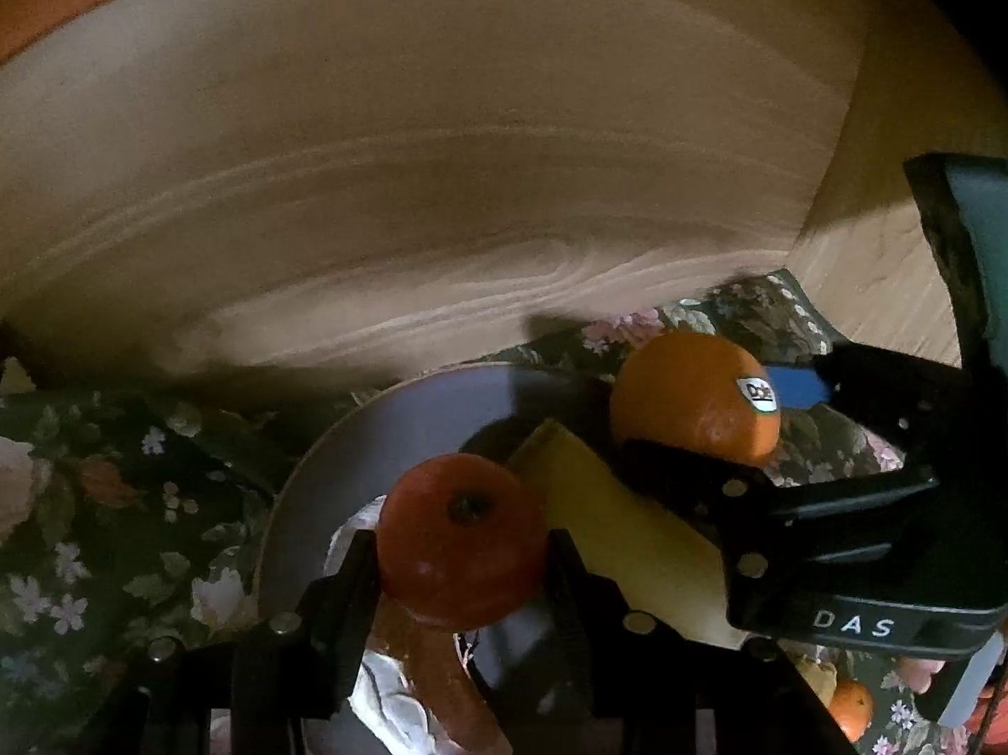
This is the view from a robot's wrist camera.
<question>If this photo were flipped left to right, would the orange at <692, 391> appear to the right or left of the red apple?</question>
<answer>Left.</answer>
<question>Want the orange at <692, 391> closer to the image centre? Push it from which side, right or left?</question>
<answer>Right.</answer>
